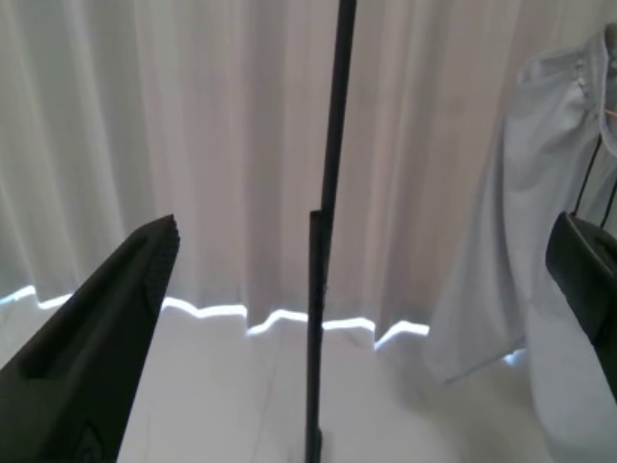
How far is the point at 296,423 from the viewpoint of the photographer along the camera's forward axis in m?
1.28

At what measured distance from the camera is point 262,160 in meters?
1.39

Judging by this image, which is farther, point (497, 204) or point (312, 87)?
point (312, 87)

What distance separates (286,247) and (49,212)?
0.73 metres

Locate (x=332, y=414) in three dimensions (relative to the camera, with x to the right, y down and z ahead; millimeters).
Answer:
(66, 504, 1312)

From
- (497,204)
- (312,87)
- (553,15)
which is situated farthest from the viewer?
(312,87)

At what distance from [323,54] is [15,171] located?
954mm

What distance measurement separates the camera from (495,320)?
2.786 ft

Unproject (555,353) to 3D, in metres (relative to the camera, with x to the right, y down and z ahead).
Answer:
(0.399, 0.197, 0.759)

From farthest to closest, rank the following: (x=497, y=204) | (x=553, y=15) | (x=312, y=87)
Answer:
(x=312, y=87) > (x=553, y=15) > (x=497, y=204)

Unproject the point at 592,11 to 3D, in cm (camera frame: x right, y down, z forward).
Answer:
(64.9, -50.3, 108.3)

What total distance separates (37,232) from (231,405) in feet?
2.69

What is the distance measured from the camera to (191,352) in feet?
4.86

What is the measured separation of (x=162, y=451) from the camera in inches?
46.49

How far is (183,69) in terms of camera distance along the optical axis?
127.5cm

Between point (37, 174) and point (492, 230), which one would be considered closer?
point (492, 230)

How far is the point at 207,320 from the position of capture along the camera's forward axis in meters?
1.60

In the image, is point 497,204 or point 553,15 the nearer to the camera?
point 497,204

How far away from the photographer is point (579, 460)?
0.72 meters

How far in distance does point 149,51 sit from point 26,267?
2.804 ft

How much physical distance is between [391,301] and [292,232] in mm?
395

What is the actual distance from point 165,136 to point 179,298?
0.57 metres

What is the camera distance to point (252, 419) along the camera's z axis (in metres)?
1.29
